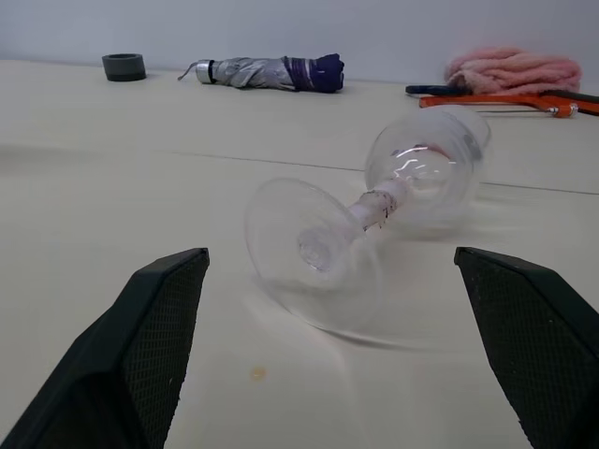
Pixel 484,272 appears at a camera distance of 9 centimetres.
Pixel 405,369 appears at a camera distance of 14 centimetres.
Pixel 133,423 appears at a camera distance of 6 centimetres.
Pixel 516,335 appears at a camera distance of 8 centimetres.
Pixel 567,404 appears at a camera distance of 6 centimetres.
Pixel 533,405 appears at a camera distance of 7 centimetres.
